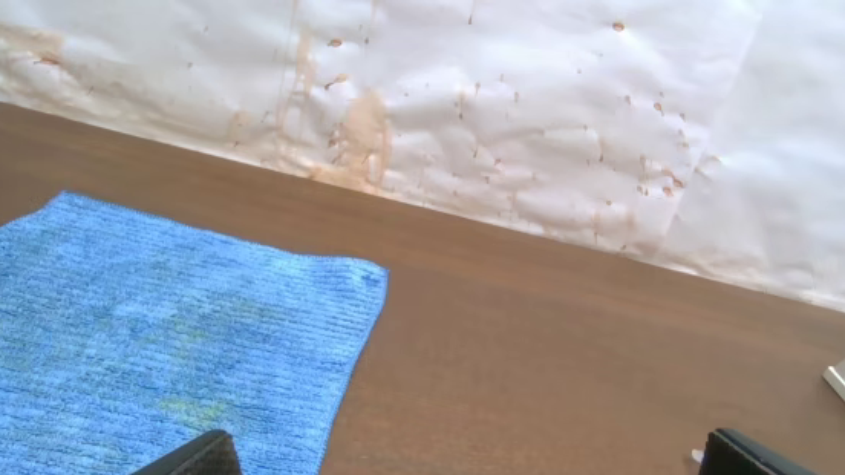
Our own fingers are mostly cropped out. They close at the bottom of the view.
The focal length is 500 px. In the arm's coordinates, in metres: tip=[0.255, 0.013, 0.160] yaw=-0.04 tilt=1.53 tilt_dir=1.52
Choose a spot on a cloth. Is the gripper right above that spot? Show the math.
Cloth: at (132, 368)
Spot straight below the gripper: below the picture
Error right in the picture ≈ -0.171 m
Error up in the picture ≈ 0.156 m
Picture right, in the arm's axes = (cos(yaw), sin(yaw)) = (cos(-0.04), sin(-0.04)) = (0.999, -0.040)
Picture up, in the arm's axes = (-sin(yaw), cos(yaw)) = (0.040, 0.999)
Move = error right * picture right + error up * picture up = -0.171 * (0.999, -0.040) + 0.156 * (0.040, 0.999) = (-0.165, 0.163) m
Goal = tip + move = (0.255, 0.013) + (-0.165, 0.163) = (0.090, 0.176) m
Distance to move = sqrt((-0.165)^2 + 0.163^2) = 0.232 m
Lined up (within 0.02 m)? 0.232 >= 0.02, so no
